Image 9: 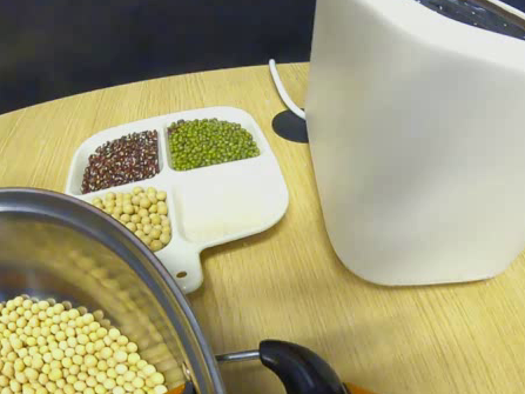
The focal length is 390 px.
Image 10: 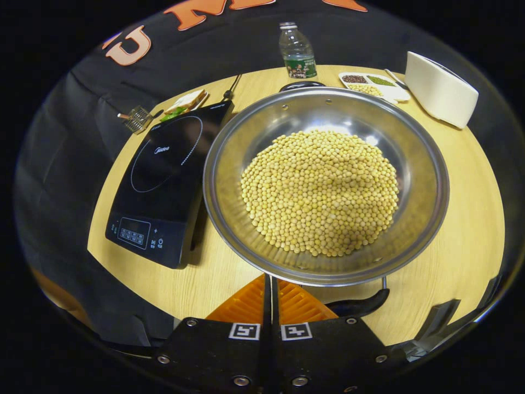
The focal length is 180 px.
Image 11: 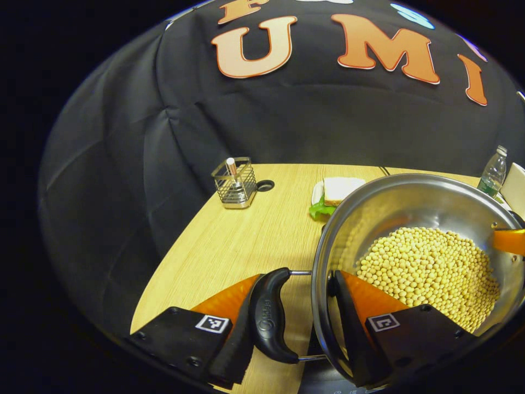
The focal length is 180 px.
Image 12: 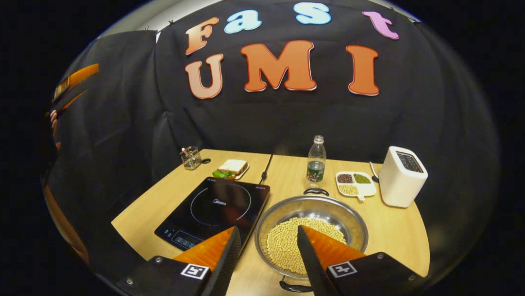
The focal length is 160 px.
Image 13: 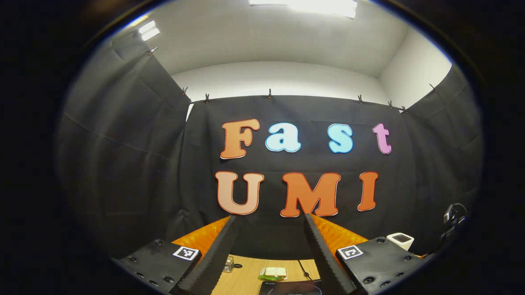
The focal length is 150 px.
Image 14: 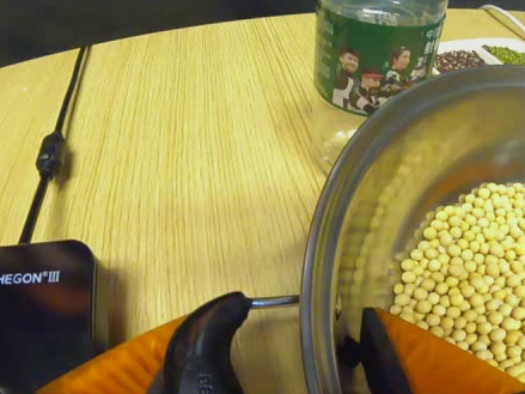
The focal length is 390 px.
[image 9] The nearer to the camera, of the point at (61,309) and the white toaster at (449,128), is the white toaster at (449,128).
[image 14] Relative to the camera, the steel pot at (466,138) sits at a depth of 175mm.
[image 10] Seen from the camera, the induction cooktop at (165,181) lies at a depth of 211mm.
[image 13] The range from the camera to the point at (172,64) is 2096mm.
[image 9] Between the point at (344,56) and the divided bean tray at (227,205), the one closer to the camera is the point at (344,56).
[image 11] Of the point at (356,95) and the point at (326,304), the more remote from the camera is the point at (356,95).
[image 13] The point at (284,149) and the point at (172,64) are 3216mm apart.
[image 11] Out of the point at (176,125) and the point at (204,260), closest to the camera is the point at (204,260).
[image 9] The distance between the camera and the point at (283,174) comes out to 246mm.
